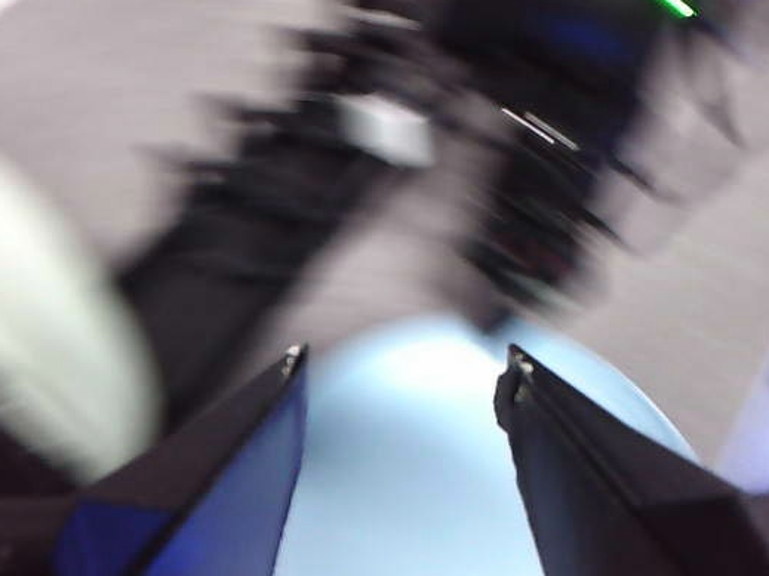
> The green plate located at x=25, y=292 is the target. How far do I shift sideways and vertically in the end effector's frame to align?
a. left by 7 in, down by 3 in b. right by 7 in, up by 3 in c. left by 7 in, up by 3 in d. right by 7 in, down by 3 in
a
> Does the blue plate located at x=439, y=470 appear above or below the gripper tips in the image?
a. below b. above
a
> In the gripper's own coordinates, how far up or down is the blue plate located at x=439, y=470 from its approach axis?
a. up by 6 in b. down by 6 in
b
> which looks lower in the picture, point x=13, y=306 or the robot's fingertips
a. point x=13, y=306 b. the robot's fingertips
b
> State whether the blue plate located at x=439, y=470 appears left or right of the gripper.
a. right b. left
a
